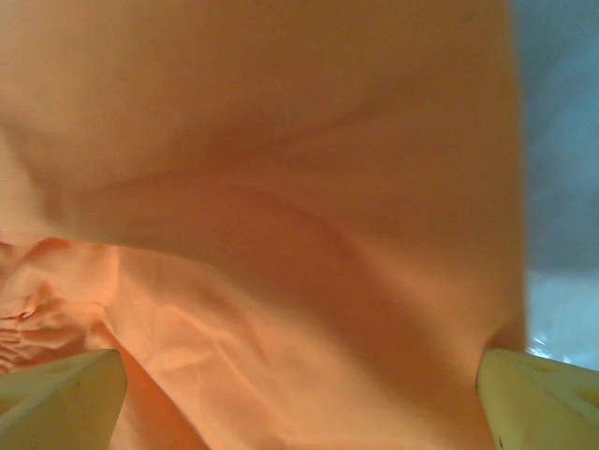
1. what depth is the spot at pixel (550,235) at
The camera is 114 mm from the spot at pixel (550,235).
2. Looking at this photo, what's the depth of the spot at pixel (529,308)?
121 mm or so.
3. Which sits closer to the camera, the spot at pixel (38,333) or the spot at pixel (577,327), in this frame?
The spot at pixel (577,327) is closer to the camera.
